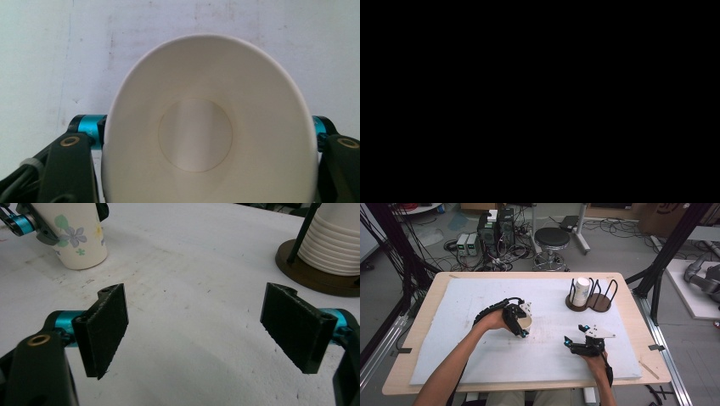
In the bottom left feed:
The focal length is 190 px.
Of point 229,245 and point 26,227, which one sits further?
point 229,245

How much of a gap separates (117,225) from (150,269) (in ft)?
0.481

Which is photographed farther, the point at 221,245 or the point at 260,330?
the point at 221,245

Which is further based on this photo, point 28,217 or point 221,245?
point 221,245

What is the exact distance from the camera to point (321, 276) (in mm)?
186

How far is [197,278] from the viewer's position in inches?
7.92

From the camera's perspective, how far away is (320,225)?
17.8cm

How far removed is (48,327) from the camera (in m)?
0.073

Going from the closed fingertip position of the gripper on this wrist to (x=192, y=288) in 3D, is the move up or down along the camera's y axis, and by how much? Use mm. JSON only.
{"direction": "up", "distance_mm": 23}

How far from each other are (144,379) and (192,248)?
182 mm

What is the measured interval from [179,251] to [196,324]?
12.5 centimetres

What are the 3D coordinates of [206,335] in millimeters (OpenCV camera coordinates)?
(22, 25, 148)

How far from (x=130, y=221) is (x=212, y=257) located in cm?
17.4

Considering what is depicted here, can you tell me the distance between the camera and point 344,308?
0.168m

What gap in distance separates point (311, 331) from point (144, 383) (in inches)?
3.93

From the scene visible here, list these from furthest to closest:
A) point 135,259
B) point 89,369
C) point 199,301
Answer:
point 135,259
point 199,301
point 89,369

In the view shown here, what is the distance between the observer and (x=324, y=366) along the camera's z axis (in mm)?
129

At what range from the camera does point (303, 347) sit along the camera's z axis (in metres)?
0.078

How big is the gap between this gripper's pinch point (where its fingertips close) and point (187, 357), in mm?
40

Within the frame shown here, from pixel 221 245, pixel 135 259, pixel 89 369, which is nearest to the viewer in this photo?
pixel 89 369

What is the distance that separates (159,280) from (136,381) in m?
0.109

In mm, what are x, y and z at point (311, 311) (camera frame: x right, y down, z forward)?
(53, 3, 74)

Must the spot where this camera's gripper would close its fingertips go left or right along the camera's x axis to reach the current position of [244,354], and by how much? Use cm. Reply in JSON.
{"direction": "right", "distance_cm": 3.9}

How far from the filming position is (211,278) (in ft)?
0.660

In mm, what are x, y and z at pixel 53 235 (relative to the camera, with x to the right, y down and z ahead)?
(-122, -66, 176)

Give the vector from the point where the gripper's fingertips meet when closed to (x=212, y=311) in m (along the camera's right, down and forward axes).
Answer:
(0.021, 0.000, 0.054)

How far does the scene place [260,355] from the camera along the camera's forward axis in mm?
135
